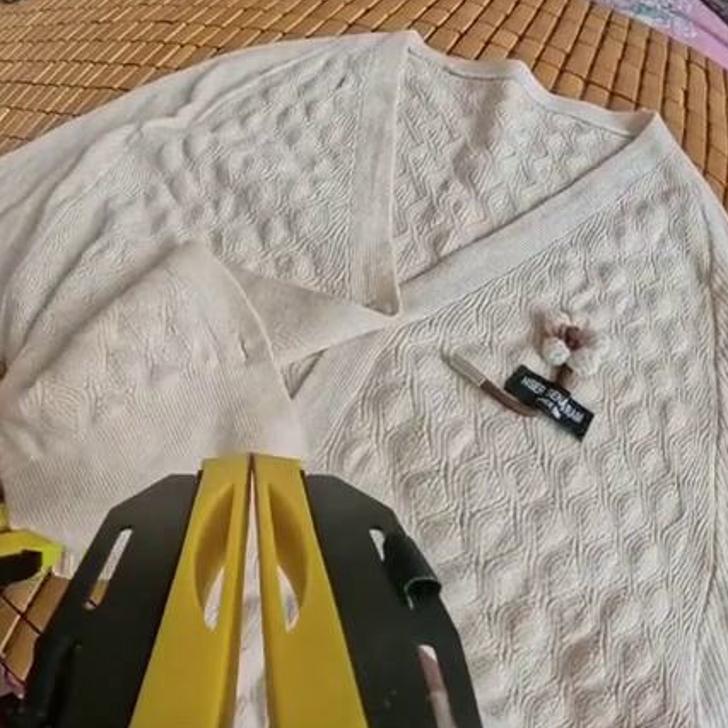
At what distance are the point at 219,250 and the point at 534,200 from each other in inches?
9.04

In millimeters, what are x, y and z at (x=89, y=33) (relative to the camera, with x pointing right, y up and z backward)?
(-303, 434, -468)

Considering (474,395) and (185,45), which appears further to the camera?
(185,45)

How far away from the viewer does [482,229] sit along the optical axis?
334 millimetres

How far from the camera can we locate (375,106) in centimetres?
37.9

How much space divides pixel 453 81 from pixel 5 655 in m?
0.57

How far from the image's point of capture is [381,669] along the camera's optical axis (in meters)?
0.06

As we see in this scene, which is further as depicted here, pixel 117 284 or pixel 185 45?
pixel 185 45

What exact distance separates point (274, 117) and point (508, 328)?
25.0 centimetres

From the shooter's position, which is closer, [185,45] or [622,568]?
[622,568]

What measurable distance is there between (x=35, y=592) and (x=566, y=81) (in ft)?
1.98

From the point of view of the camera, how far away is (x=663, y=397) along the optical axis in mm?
290

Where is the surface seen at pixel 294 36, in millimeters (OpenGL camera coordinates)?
(-49, 329, -429)

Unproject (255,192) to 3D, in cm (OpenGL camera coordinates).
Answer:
(-7.4, 12.8, -34.2)

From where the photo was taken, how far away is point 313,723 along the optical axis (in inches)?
2.10

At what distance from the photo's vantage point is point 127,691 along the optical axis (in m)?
0.05

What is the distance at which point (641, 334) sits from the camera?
1.005 feet

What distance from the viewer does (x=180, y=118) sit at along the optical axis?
0.38 m

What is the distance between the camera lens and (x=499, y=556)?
0.25m

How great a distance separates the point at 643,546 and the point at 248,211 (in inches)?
13.20

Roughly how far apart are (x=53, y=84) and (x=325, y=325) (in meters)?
0.45
